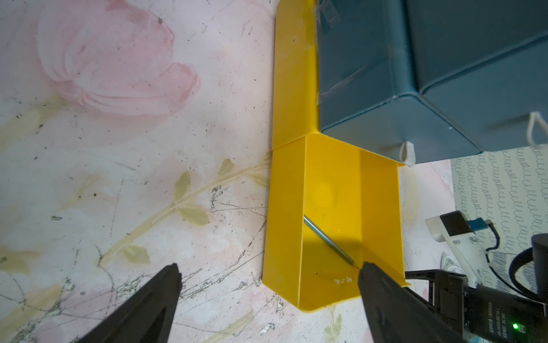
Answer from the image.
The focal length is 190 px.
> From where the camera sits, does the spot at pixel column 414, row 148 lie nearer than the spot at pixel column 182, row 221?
No.
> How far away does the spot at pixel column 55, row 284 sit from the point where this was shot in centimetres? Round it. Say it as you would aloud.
Twelve centimetres.
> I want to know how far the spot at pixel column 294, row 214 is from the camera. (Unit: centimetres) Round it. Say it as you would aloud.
Eighteen centimetres.
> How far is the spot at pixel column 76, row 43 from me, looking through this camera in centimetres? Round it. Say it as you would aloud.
Fifteen centimetres.
